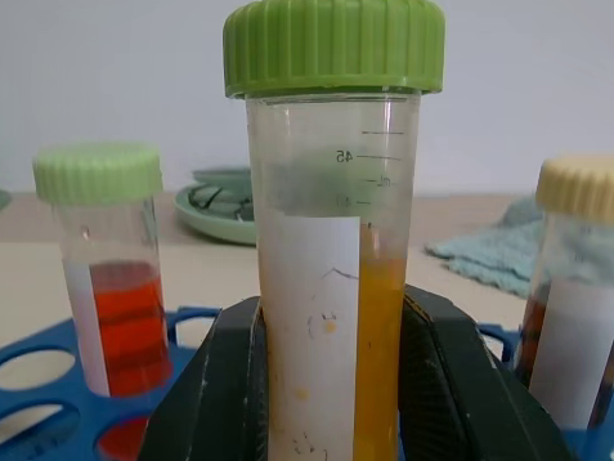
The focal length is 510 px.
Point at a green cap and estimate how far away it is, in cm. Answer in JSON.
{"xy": [337, 37], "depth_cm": 6.7}
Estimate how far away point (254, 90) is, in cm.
7.4
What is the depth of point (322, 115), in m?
0.073
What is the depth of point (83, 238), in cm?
13.5
